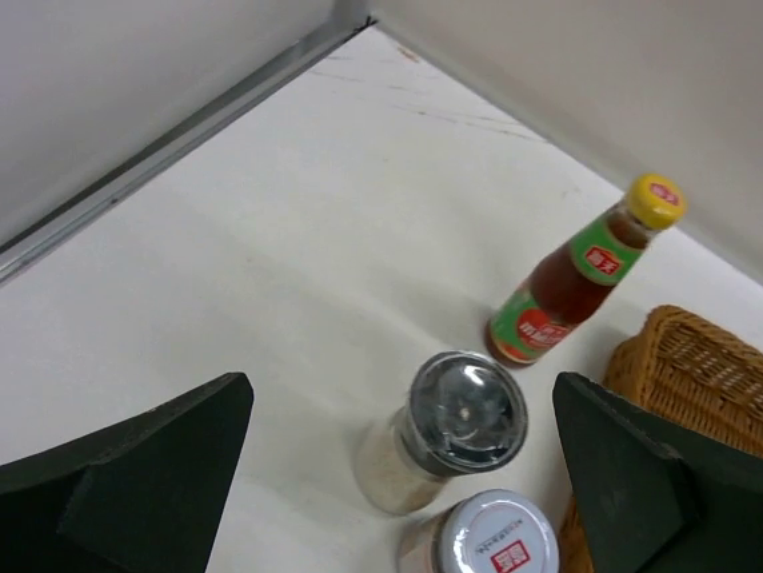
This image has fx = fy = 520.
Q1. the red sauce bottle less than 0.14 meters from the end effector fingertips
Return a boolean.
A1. False

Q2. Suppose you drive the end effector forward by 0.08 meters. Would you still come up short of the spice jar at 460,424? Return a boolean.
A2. False

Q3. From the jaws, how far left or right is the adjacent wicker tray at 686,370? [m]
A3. right: 0.250

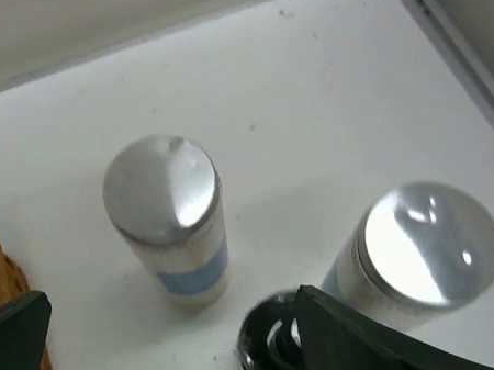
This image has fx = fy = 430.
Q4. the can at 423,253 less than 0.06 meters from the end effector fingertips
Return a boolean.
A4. False

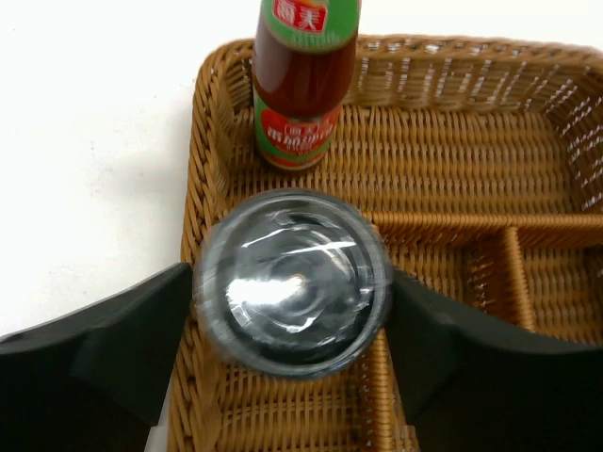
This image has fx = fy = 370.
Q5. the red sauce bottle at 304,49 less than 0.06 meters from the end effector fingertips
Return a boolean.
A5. False

